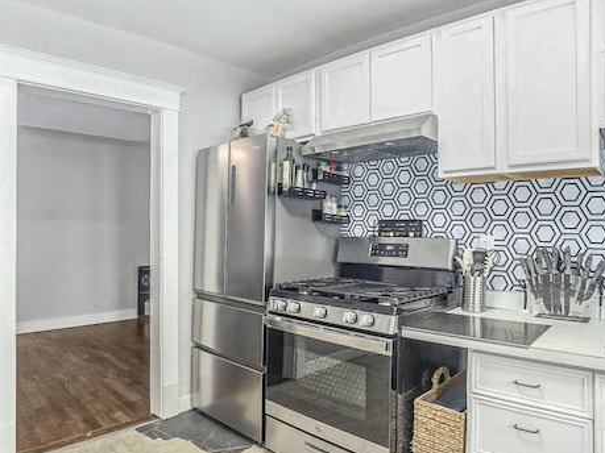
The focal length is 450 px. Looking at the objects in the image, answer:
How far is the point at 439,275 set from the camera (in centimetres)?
254

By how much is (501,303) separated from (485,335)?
663 millimetres

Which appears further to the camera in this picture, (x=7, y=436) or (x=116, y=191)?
(x=116, y=191)

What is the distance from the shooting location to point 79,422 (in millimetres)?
2937

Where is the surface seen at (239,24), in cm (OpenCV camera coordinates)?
(-38, -123, 276)

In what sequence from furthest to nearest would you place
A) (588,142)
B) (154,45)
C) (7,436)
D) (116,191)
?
1. (116,191)
2. (154,45)
3. (7,436)
4. (588,142)

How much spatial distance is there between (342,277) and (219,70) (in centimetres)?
177

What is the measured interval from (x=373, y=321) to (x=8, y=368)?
1997 mm

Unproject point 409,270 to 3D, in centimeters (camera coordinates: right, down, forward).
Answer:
(64, 27, 266)

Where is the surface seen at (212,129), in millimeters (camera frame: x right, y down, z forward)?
(-655, -710, 3323)

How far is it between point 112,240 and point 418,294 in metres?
5.07

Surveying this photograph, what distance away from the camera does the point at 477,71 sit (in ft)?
7.01

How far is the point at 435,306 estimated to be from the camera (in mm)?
2270

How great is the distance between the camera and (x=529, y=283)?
7.14 feet

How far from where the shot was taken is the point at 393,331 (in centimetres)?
194

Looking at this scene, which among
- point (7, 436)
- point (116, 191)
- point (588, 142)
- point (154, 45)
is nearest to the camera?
point (588, 142)

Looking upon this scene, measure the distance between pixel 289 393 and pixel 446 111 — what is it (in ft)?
5.60

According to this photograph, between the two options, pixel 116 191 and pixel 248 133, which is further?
pixel 116 191

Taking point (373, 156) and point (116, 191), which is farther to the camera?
point (116, 191)

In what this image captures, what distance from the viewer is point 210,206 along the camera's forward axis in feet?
10.0

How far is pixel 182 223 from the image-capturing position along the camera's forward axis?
315 centimetres

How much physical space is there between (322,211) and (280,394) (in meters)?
1.15

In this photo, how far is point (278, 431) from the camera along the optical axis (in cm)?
246
